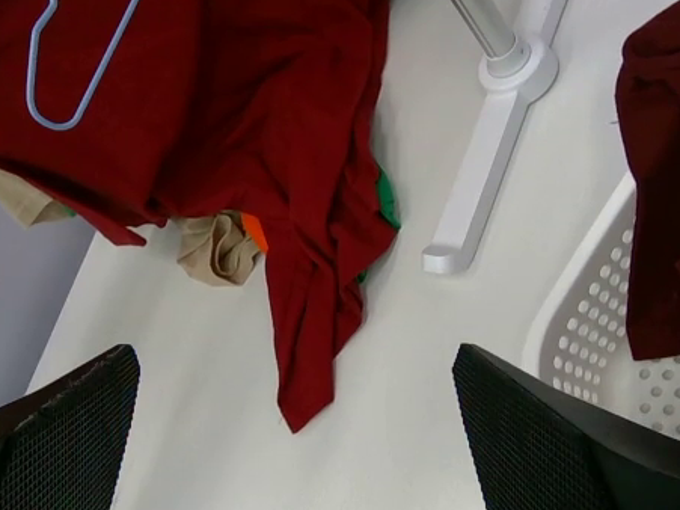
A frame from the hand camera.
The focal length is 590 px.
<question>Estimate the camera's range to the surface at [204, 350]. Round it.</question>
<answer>0.61 m or so.</answer>
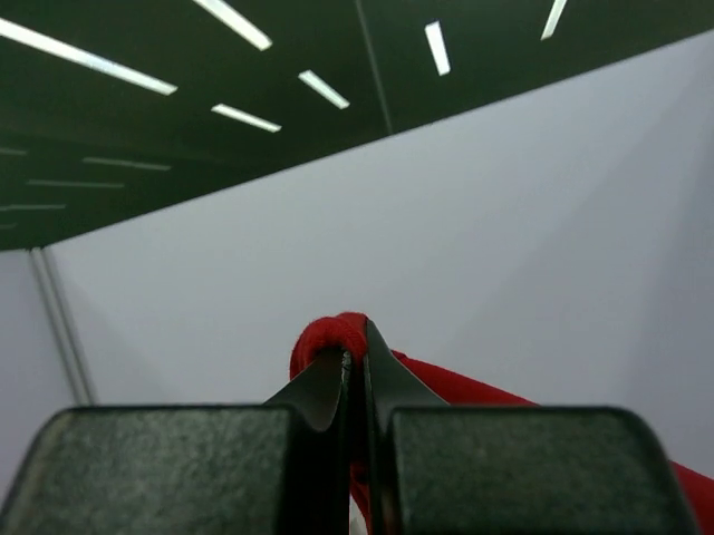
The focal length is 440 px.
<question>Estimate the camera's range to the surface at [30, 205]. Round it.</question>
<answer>2.52 m or so.</answer>
